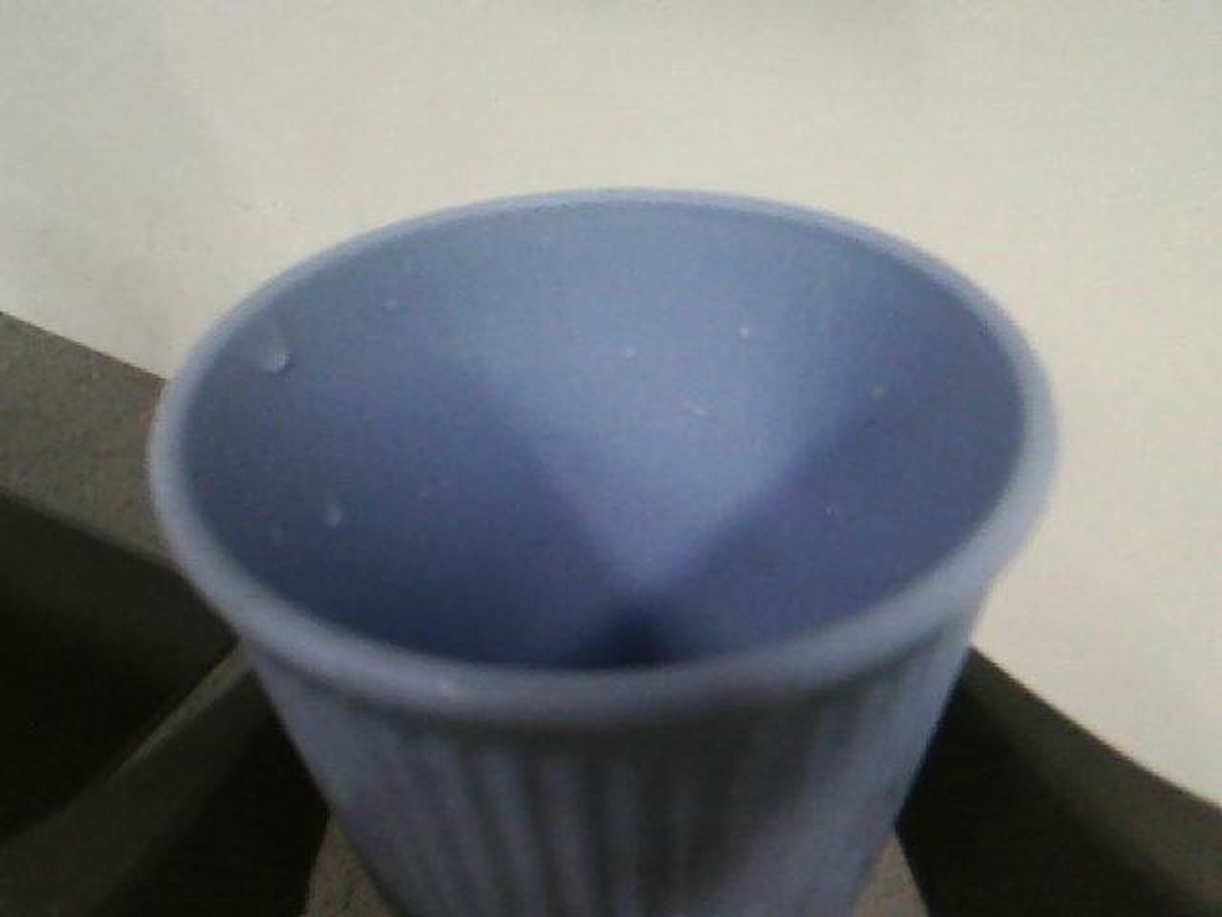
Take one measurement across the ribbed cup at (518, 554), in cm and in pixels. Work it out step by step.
True size: about 6.4 cm
Edge pixels: (176, 554), (1014, 554)
Size in the image = 1014 - 176 = 838 px
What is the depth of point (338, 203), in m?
0.39
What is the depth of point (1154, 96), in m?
0.28
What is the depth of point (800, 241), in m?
0.12
